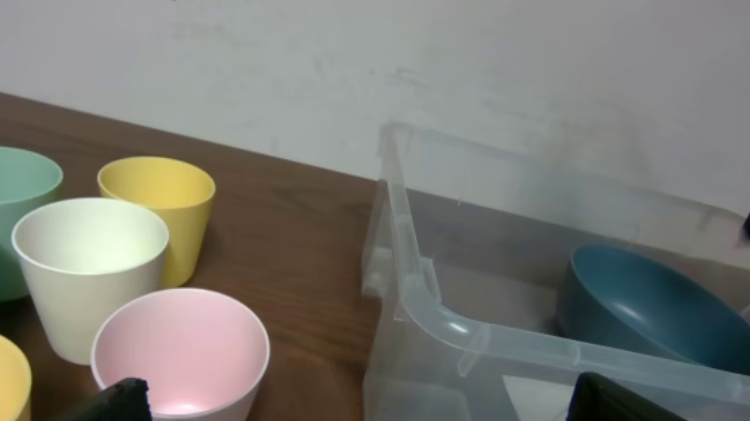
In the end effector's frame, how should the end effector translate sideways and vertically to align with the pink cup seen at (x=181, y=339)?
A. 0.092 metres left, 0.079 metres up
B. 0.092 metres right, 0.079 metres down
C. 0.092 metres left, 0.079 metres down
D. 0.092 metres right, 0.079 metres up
C. 0.092 metres left, 0.079 metres down
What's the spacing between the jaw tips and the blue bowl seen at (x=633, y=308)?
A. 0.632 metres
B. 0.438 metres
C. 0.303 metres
B. 0.438 metres
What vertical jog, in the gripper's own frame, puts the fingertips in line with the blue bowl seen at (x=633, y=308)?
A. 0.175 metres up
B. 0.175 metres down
B. 0.175 metres down
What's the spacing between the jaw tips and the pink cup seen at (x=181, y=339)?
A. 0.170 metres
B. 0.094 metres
A. 0.170 metres
